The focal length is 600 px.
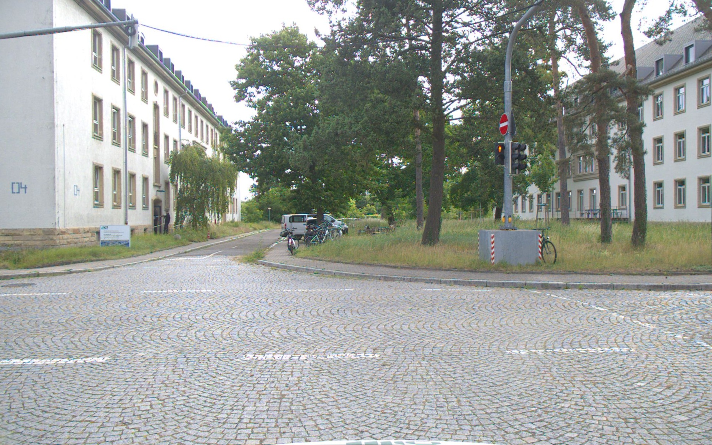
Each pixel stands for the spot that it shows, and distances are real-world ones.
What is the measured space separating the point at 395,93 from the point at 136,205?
72.5 feet

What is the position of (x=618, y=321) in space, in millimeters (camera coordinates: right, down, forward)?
(3704, 1412, 8645)

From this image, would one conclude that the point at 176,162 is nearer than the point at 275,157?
No

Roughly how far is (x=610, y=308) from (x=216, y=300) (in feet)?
22.8

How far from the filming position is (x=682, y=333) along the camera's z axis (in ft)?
25.6

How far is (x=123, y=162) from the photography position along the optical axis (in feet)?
119

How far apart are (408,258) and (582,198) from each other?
5096 centimetres

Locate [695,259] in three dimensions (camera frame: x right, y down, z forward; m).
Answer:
(8.98, 1.03, 16.10)

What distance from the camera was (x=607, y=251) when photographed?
18.9m

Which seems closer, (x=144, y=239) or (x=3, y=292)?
(x=3, y=292)

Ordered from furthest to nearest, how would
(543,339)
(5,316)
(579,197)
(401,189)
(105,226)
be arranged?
(579,197) > (401,189) > (105,226) > (5,316) > (543,339)

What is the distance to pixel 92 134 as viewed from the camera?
31.2 meters

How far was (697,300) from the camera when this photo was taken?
10.9m

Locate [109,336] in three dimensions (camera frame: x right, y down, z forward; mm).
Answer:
(-3297, 1470, 7831)

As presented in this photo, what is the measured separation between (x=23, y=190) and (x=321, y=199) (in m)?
16.5

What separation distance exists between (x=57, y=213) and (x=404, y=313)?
22594 mm

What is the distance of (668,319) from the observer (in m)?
8.77

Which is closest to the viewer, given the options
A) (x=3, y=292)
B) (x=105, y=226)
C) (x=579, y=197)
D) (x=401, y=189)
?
(x=3, y=292)

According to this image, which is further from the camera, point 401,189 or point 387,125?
point 401,189

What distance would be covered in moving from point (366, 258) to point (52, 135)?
1629cm

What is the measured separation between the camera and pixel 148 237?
3401 cm

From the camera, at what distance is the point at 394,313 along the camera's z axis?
9435 millimetres

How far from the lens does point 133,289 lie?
43.2ft
